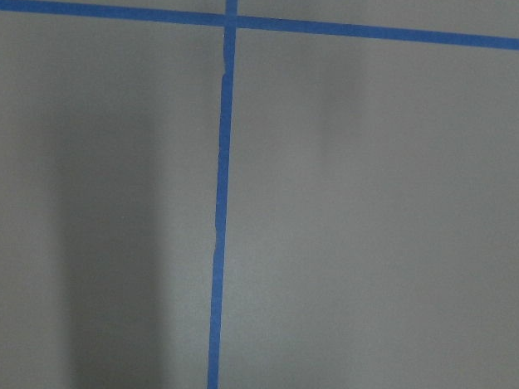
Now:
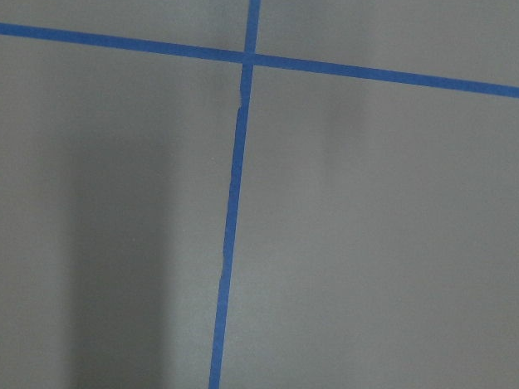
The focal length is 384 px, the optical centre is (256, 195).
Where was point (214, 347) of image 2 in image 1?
[212, 321]
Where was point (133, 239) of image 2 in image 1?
[122, 216]
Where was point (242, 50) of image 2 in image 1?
[223, 12]
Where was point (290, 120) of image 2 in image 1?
[277, 85]
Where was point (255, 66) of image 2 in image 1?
[238, 29]
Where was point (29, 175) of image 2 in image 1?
[10, 156]
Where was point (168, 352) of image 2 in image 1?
[166, 328]
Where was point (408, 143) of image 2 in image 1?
[402, 104]
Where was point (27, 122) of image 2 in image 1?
[4, 100]
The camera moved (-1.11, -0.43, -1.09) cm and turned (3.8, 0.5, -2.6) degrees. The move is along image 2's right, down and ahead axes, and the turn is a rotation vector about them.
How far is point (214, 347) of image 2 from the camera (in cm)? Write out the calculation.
Same point in image 1: (212, 321)
Lens distortion: small
Corrected for the turn = (212, 321) rotated by (-3.8, -0.5, 2.6) degrees = (201, 348)
Parallax in x = 201 - 214 = -13 px
Pixels from centre = 201 - 256 = -55 px
Depth = (focal length × move right - pixels from centre × move ahead) / parallax = (384 × (-1.11) - (-55) × (-1.09)) / (-13) = (-426.24 - 59.95) / (-13) = -486.19 / (-13) = 37.4 cm
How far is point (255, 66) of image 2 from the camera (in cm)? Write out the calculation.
Same point in image 1: (238, 29)
Lens distortion: small
Corrected for the turn = (238, 29) rotated by (-3.8, -0.5, 2.6) degrees = (242, 58)
Parallax in x = 242 - 255 = -13 px
Pixels from centre = 242 - 256 = -14 px
Depth = (focal length × move right - pixels from centre × move ahead) / parallax = (384 × (-1.11) - (-14) × (-1.09)) / (-13) = (-426.24 - 15.26) / (-13) = -441.5 / (-13) = 34.0 cm
